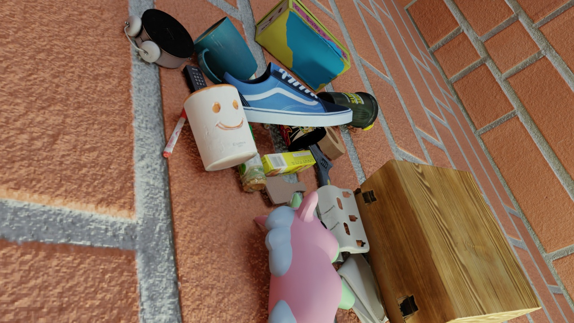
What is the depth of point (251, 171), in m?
0.639
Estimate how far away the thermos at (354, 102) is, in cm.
103.3
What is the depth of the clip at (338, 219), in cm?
70.9
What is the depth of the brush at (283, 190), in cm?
72.2
